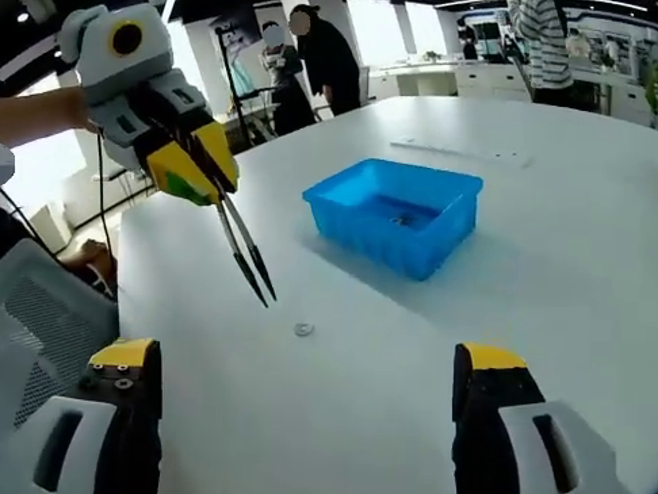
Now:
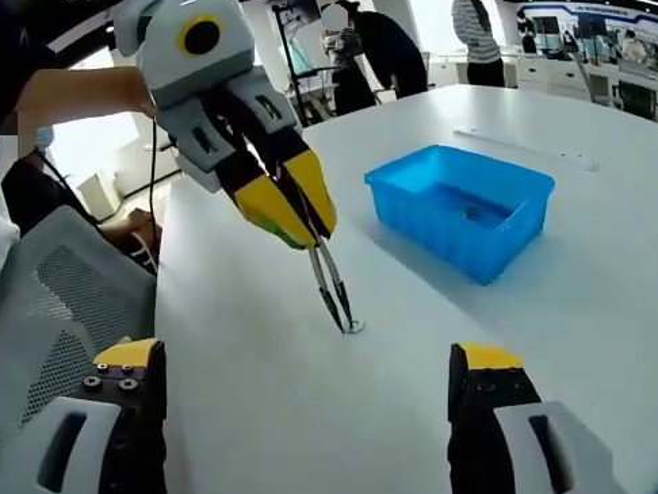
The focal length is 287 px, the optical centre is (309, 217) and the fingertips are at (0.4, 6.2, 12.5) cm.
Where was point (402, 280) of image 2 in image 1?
[345, 286]
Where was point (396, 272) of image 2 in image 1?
[338, 279]
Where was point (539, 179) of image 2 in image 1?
[467, 181]
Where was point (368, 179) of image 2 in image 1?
[306, 196]
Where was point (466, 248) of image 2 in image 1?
[400, 251]
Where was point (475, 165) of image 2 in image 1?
[407, 175]
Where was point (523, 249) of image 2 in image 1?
[455, 247]
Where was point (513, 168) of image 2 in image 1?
[442, 173]
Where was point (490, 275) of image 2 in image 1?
[425, 274]
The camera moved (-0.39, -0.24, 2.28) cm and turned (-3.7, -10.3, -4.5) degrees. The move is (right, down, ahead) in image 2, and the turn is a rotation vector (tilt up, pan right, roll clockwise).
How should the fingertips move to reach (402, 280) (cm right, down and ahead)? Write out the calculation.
In image 1: (345, 286)
Lens distortion: small
Corrected for the turn = (345, 286) rotated by (3.7, 10.3, 4.5) degrees = (393, 274)
Parallax in x = 393 - 402 = -9 px, too small to triangulate
Depth ≈ 22.5 cm
Right of the camera ≈ 7.7 cm
Down from the camera ≈ 5.2 cm
Offset = (right, down, depth) - fingertips = (7.7, 5.2, 22.5) - (0.4, 6.2, 12.5) = (7.3, -1.0, 10.0) cm
If I closed now, would that point be between the fingertips? no
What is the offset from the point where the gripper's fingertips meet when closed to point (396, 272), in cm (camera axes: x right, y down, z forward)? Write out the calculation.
In image 1: (338, 279)
Lens distortion: small
Corrected for the turn = (338, 279) rotated by (3.7, 10.3, 4.5) degrees = (387, 266)
Parallax in x = 387 - 396 = -9 px, too small to triangulate
Depth ≈ 23.5 cm
Right of the camera ≈ 7.4 cm
Down from the camera ≈ 4.7 cm
Offset = (right, down, depth) - fingertips = (7.4, 4.7, 23.5) - (0.4, 6.2, 12.5) = (7.0, -1.5, 11.0) cm
If I closed now, would that point be between the fingertips? no
